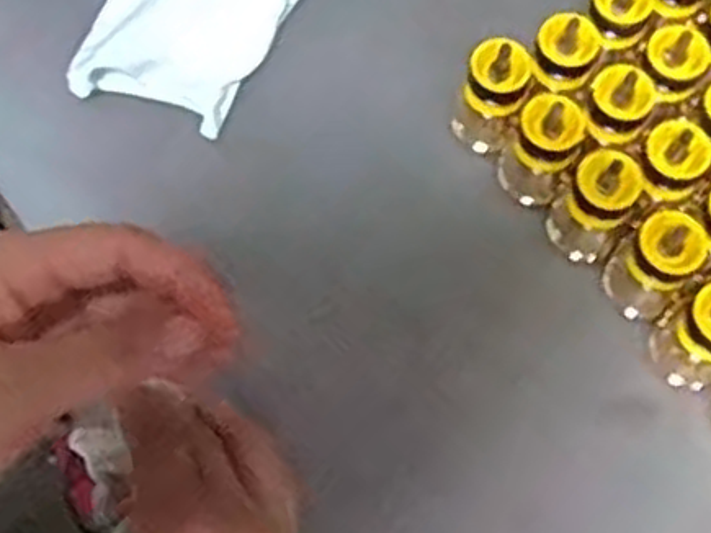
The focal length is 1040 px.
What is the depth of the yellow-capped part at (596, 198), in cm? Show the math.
Endpoints: (628, 151), (561, 252)
Actual size: about 4.9 cm
Apparent size = sqrt((628 - 561)^2 + (252 - 151)^2) = 121 px
Depth = focal length * actual size / apparent size = 1040 * 4.9 / 121 = 42.1 cm
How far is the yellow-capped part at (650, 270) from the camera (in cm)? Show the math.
Endpoints: (696, 218), (617, 306)
Actual size: about 4.7 cm
Apparent size = sqrt((696 - 617)^2 + (306 - 218)^2) = 118 px
Depth = focal length * actual size / apparent size = 1040 * 4.7 / 118 = 41.4 cm
